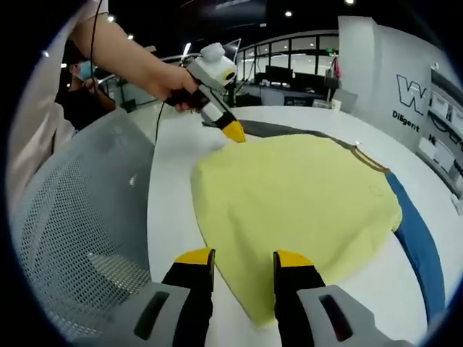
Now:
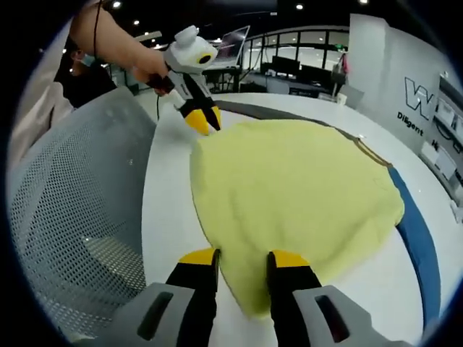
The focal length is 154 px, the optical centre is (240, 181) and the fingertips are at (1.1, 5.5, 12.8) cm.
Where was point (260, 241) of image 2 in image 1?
[261, 252]
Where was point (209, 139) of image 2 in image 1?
[208, 160]
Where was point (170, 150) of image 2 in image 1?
[171, 168]
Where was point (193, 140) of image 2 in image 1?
[193, 160]
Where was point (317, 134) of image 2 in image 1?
[314, 146]
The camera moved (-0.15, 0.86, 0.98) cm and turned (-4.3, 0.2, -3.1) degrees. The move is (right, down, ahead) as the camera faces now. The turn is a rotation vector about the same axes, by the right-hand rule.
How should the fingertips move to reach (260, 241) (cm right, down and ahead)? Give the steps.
Match in image 1: (261, 252)
Lens distortion: small
With the camera's turn undone = (261, 252) rotated by (4.3, -0.2, 3.1) degrees = (256, 239)
Shift in x = 256 - 260 = -4 px, too small to triangulate
Depth by eye ≈ 12.9 cm
Right of the camera ≈ 1.8 cm
Down from the camera ≈ 5.4 cm
From the fingertips = (right, down, depth) - fingertips = (1.8, 5.4, 12.9) - (1.1, 5.5, 12.8) = (0.7, -0.1, 0.1) cm
Between the fingers? yes
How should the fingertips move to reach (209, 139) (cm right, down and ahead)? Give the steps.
Match in image 1: (208, 160)
Lens distortion: small
With the camera's turn undone = (208, 160) rotated by (4.3, -0.2, 3.1) degrees = (209, 146)
Shift in y = 146 - 139 = 7 px, too small to triangulate
Depth by eye ≈ 24.8 cm
Right of the camera ≈ -5.1 cm
Down from the camera ≈ -6.9 cm
From the fingertips = (right, down, depth) - fingertips = (-5.1, -6.9, 24.8) - (1.1, 5.5, 12.8) = (-6.2, -12.4, 12.0) cm
Between the fingers? no
